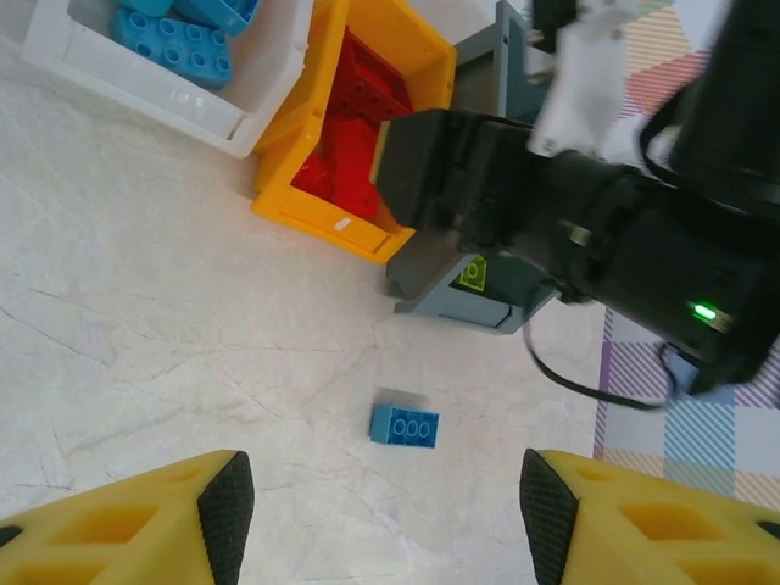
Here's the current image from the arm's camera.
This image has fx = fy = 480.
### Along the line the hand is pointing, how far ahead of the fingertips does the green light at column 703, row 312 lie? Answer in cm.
Roughly 7.7 centimeters.

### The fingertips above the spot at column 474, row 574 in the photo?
Yes.

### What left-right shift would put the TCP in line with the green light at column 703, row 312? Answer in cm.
It comes to 11.1 centimeters right.

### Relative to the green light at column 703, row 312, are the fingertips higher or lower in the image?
In the image, the fingertips appear lower than the green light at column 703, row 312.

